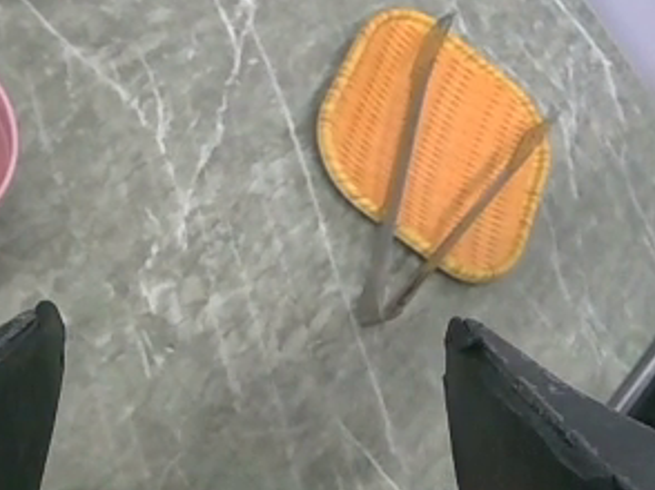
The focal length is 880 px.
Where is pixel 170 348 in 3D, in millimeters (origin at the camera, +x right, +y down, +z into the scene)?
(-99, 65, 545)

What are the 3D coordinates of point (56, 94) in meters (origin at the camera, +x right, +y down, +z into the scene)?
(-0.176, -0.098, 0.558)

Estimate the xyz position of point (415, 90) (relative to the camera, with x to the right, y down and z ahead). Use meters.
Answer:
(0.070, -0.123, 0.698)

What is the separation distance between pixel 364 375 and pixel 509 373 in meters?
0.50

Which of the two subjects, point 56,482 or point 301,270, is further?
point 301,270

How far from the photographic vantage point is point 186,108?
1.987 feet

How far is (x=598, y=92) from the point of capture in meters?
0.85

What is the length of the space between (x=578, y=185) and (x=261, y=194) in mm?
326

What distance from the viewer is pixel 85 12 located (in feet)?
1.93

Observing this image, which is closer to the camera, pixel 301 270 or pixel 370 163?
pixel 301 270

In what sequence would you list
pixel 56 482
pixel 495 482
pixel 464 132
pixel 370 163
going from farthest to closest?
pixel 464 132 > pixel 370 163 > pixel 56 482 > pixel 495 482

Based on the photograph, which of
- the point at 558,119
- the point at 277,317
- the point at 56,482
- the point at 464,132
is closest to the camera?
the point at 56,482

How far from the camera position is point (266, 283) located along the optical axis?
59.6 cm

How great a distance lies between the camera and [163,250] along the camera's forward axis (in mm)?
563

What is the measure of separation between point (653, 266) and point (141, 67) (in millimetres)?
502

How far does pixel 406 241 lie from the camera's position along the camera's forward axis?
0.64 m

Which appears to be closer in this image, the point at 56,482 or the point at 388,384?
the point at 56,482

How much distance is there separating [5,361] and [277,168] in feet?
1.69

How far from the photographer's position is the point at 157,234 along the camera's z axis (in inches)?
22.23

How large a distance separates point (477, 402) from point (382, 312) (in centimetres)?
51.2

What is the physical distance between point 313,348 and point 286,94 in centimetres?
19.3

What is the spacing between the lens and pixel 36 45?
56.1cm

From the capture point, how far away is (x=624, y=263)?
796 millimetres
